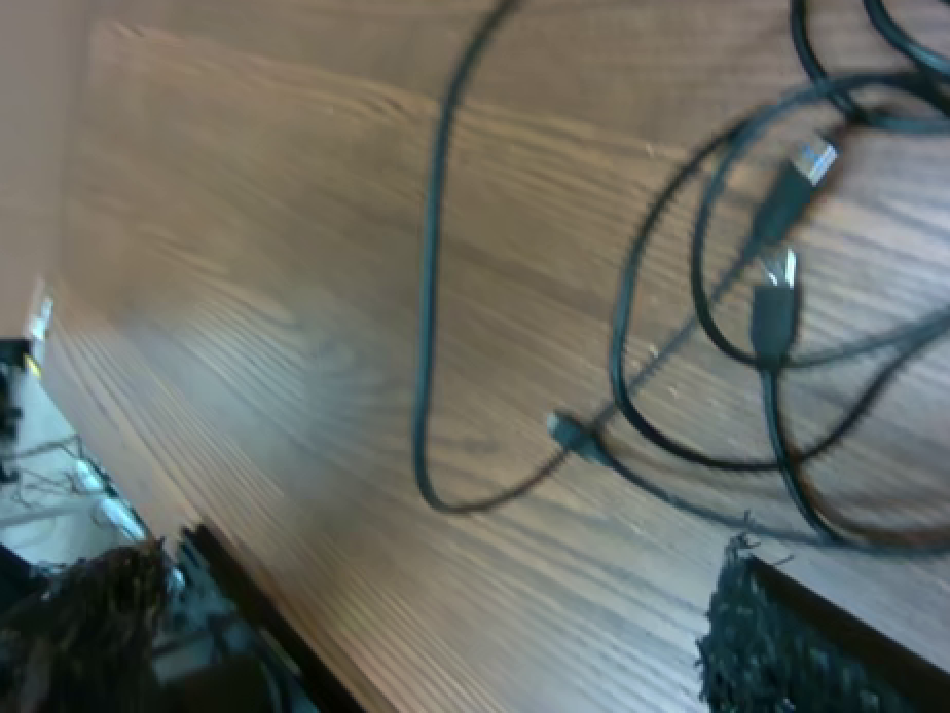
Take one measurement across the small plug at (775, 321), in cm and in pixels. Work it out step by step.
Physical span ≈ 4.5 cm
Opposite edges: (775, 253), (775, 368)
Span in the image = 368 - 253 = 115 px
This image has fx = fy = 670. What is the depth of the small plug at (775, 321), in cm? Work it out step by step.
Depth = focal length * physical span / span in the image = 670 * 4.5 / 115 = 26.2 cm
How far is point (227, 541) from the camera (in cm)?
52.5
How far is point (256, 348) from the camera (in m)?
0.497
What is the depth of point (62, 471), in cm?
302.1
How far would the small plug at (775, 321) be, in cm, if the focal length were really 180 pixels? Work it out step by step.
Depth = focal length * physical span / span in the image = 180 * 4.5 / 115 = 7.0 cm
